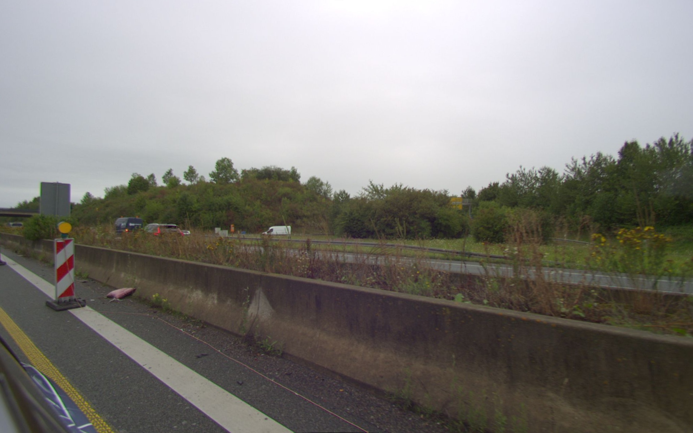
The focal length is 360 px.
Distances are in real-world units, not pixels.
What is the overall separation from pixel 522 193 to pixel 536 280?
219 ft

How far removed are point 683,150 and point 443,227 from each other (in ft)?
89.3

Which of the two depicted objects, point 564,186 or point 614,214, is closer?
point 614,214

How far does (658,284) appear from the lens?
300cm

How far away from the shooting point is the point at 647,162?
1731 inches

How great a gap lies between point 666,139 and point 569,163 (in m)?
13.9

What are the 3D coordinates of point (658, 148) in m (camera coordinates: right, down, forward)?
(36.22, -7.48, 41.15)

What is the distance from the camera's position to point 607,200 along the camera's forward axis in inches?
1775

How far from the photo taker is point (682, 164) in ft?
128

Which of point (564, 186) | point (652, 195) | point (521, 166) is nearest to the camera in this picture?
point (652, 195)

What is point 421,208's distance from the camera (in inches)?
1571

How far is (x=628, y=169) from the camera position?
147 feet

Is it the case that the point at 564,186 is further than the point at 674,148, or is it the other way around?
the point at 564,186

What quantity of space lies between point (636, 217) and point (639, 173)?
17.1ft

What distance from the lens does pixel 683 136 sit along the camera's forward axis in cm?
4165

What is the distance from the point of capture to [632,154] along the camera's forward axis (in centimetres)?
4304

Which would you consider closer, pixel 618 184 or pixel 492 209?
pixel 492 209

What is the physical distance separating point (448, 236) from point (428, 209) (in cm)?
451

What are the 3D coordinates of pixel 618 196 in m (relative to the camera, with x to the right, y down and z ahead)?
(35.63, -2.39, 46.19)

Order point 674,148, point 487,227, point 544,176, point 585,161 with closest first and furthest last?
point 487,227 < point 674,148 < point 585,161 < point 544,176

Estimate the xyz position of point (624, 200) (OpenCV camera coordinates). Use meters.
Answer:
(33.36, -1.73, 42.33)

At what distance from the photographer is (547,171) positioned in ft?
212

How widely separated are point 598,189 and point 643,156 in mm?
6551
